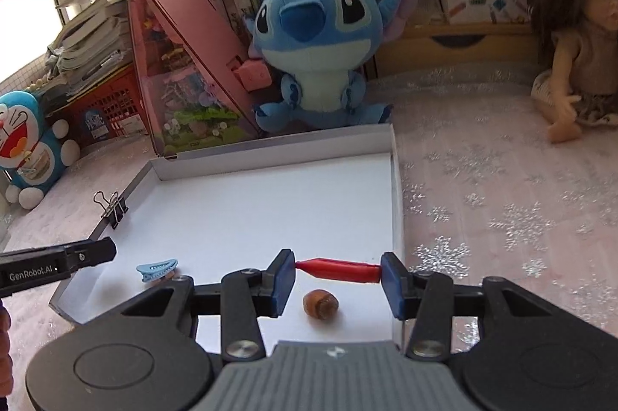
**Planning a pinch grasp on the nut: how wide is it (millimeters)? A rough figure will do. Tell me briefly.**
Looks like 22 mm.

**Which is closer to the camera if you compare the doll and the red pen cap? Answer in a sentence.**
The red pen cap is nearer the lens.

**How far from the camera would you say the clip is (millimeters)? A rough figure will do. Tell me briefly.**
Roughly 290 mm.

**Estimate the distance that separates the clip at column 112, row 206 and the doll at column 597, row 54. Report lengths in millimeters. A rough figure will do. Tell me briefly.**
Estimated: 572 mm.

